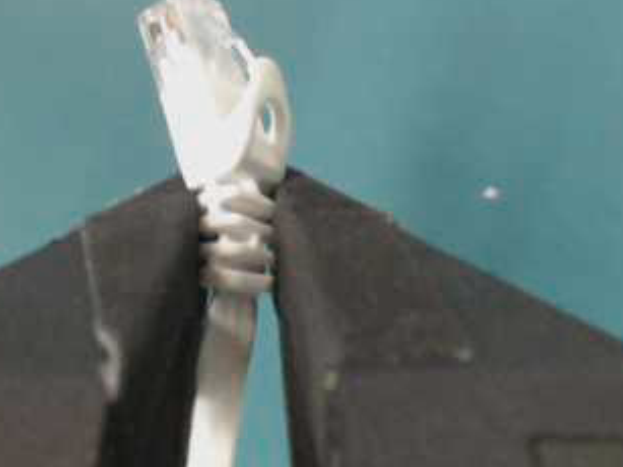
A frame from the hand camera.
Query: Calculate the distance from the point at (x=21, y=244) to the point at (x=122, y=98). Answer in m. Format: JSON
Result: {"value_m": 0.027}
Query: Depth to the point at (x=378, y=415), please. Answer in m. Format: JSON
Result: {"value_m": 0.081}
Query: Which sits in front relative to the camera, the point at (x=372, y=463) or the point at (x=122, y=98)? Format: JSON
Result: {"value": "point at (x=372, y=463)"}
